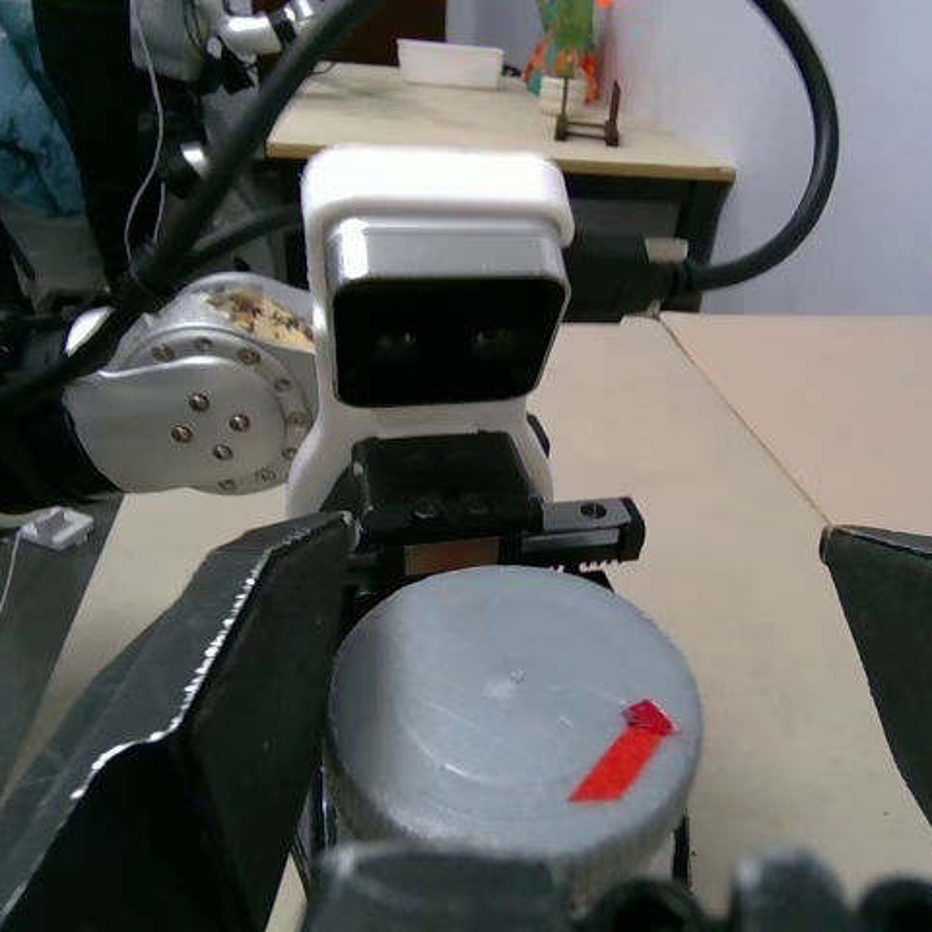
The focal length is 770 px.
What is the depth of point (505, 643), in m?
0.099
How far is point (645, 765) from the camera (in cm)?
8.5
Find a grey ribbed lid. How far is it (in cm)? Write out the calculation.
Pixel: (488, 684)
Opposite edges: (335, 672), (693, 767)
Span in pixels = sqrt((693 - 335)**2 + (767 - 672)**2) = 370 px
Actual span ~ 4.4 cm
Depth = focal length * actual span / span in pixels = 770 * 4.4 / 370 = 9.2 cm
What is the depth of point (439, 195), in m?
0.128
